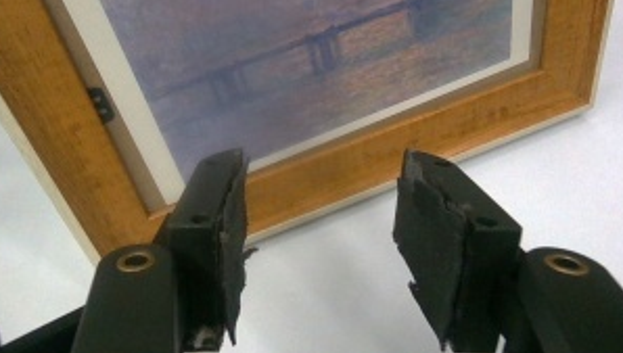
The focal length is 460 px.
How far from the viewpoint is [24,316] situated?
19.3 cm

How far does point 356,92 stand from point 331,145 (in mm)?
25

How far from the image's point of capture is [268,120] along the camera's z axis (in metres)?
0.183

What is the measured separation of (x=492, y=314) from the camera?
79 millimetres

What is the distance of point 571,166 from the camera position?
9.17 inches

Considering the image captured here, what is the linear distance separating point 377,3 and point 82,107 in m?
0.112

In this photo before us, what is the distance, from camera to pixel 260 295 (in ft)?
0.652

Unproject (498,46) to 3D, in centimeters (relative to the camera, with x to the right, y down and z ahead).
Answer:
(8.0, -5.6, 20.1)

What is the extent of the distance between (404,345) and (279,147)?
0.096 metres

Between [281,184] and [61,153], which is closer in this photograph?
[61,153]

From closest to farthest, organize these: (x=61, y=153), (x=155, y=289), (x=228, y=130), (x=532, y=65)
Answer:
1. (x=155, y=289)
2. (x=61, y=153)
3. (x=228, y=130)
4. (x=532, y=65)

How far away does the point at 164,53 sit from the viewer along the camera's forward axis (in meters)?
0.153

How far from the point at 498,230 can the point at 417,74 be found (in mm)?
132

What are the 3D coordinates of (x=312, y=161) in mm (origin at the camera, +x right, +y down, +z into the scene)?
(0, -7, 200)

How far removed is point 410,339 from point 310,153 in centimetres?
8.7

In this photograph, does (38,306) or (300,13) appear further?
(38,306)

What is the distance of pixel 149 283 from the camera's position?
6.3 cm

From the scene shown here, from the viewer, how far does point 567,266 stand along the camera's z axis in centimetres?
7.1

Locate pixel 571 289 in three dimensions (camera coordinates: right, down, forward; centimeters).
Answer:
(3.5, 1.5, 6.5)

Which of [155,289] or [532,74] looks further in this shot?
[532,74]

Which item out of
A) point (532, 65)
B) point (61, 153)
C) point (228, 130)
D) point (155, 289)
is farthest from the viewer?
point (532, 65)

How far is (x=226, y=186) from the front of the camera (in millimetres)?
86

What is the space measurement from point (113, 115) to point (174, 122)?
0.073ft
